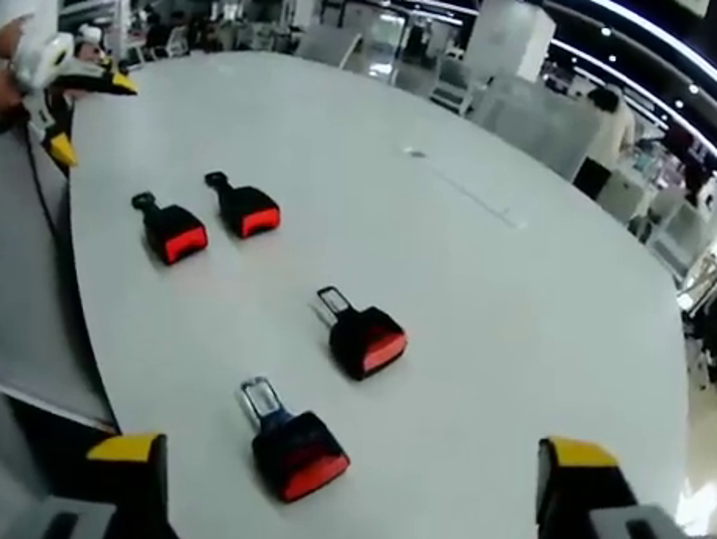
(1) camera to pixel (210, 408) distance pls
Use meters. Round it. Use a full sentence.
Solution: Pixel (210, 408) lies at roughly 0.20 m from the camera.
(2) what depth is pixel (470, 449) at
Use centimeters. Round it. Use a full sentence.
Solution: The camera is separated from pixel (470, 449) by 22 cm.
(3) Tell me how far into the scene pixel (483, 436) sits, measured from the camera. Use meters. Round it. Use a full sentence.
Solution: Along the camera's viewing axis, pixel (483, 436) is 0.23 m out.
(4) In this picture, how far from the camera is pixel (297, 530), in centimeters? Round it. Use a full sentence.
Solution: The distance between the lens and pixel (297, 530) is 16 cm.
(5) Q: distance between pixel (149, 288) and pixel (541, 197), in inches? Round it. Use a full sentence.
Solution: The distance separating pixel (149, 288) and pixel (541, 197) is roughly 30 in.
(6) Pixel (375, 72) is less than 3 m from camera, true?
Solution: nope
